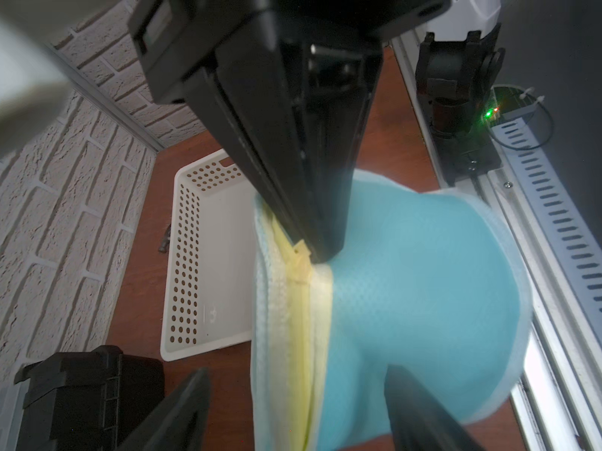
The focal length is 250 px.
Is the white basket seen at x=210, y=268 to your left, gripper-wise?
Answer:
yes
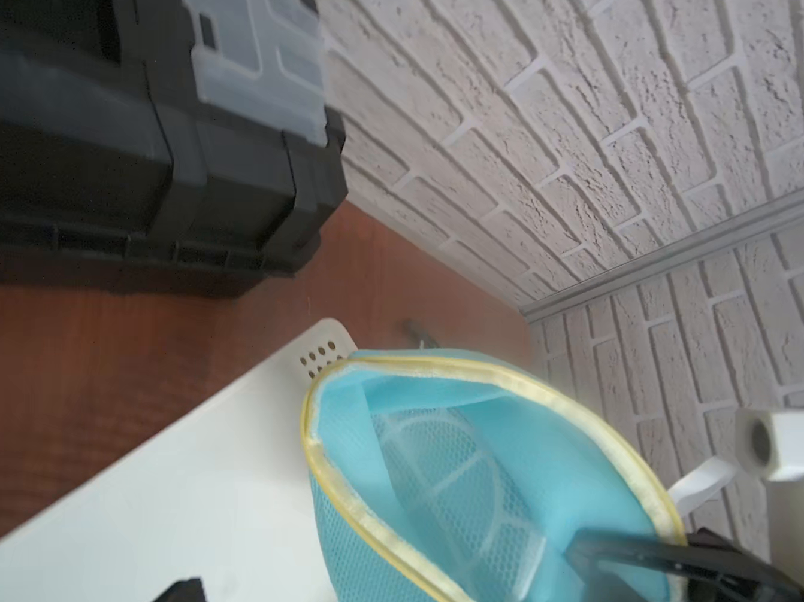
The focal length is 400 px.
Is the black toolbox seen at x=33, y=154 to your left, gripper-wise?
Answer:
yes
